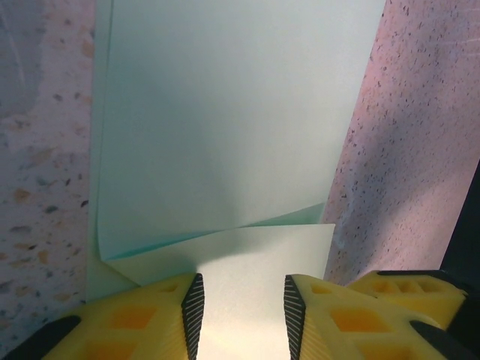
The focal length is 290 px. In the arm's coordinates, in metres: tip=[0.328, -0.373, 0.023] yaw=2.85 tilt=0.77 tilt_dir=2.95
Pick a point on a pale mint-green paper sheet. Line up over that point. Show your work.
Pale mint-green paper sheet: pixel (223, 99)
Going straight down, the gripper lands at: (221, 270)
Offset right in the image ~ 0.003 m
Offset up in the image ~ 0.057 m
Image right, in the arm's axes = (cos(yaw), sin(yaw)) = (cos(2.85), sin(2.85)) = (-0.958, 0.287)
Image up, in the arm's axes = (-sin(yaw), cos(yaw)) = (-0.287, -0.958)
Move = offset right * image right + offset up * image up = 0.003 * (-0.958, 0.287) + 0.057 * (-0.287, -0.958) = (-0.019, -0.054) m
Goal = tip + move = (0.328, -0.373) + (-0.019, -0.054) = (0.309, -0.427) m
Length of the move = sqrt((-0.019)**2 + (-0.054)**2) = 0.057 m
Lined up to begin with (within 0.02 m)? 0.057 >= 0.02, so no
